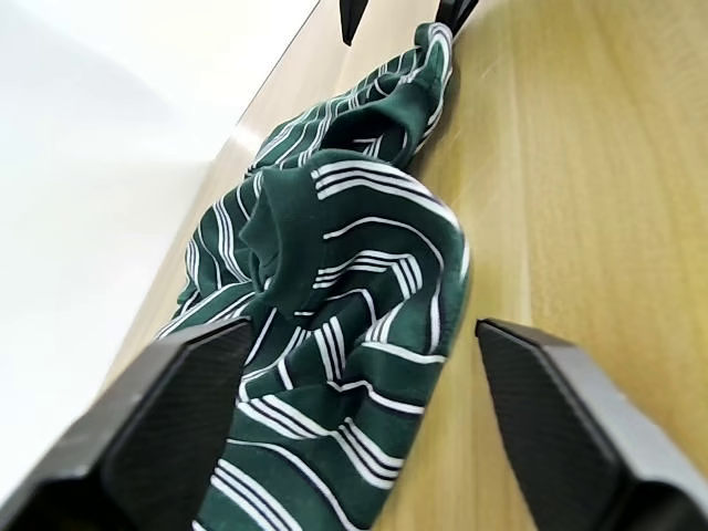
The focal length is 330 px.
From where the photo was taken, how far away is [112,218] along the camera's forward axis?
0.626m

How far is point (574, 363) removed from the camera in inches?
2.55

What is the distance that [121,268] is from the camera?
61.8 cm

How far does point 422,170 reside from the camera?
192 millimetres

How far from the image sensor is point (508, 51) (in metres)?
0.181

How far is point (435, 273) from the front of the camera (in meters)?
0.126

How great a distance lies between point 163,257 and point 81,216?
14.4 centimetres

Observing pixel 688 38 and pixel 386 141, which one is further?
pixel 386 141

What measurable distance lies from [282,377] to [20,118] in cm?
75.7

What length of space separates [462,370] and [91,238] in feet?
2.327

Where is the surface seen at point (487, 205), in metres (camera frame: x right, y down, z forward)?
(0.058, -0.035, 0.149)

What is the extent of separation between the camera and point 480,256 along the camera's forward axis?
0.139 m

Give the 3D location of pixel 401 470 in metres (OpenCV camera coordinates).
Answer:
(0.016, 0.068, 0.123)

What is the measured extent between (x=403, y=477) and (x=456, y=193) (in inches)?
5.02

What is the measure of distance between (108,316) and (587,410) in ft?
2.349

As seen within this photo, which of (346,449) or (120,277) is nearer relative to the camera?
(346,449)

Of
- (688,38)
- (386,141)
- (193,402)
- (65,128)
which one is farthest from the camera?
(65,128)

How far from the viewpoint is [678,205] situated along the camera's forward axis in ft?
0.325

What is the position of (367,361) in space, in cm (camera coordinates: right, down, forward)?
(0.4, 3.0, 13.0)

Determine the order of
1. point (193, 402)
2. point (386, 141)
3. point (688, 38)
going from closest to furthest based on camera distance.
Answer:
point (193, 402) → point (688, 38) → point (386, 141)

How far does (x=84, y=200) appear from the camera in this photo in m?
0.604

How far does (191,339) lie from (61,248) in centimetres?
68.2
